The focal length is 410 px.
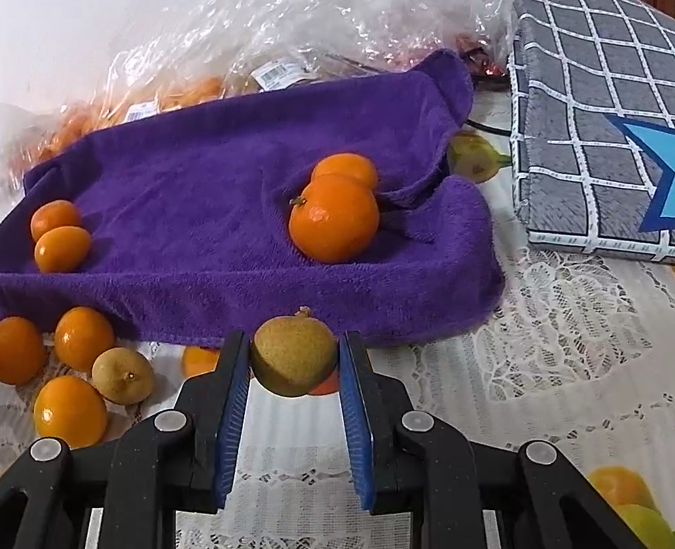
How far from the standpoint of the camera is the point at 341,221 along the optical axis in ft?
0.577

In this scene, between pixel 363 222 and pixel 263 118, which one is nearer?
pixel 363 222

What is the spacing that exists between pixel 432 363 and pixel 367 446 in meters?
0.087

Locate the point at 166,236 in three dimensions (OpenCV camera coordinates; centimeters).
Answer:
(-10.8, -2.3, 24.5)

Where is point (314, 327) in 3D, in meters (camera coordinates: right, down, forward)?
(-0.006, 0.015, 0.116)

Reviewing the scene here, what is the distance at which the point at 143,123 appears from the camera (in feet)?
1.082

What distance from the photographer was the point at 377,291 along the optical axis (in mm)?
148

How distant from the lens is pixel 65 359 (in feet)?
0.555

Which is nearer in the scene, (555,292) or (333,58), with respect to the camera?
(555,292)

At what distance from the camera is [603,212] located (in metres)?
0.161

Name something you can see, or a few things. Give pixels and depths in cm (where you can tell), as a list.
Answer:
- white lace-pattern cloth (587, 352)
- yellow-brown round fruit (293, 352): 10.9 cm

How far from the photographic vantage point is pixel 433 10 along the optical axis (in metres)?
0.277

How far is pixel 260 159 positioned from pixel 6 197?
319mm

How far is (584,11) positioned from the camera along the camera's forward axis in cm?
25.6

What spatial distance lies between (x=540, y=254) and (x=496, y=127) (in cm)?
13.3

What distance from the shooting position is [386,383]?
9.8 centimetres

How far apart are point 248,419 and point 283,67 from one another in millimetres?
307
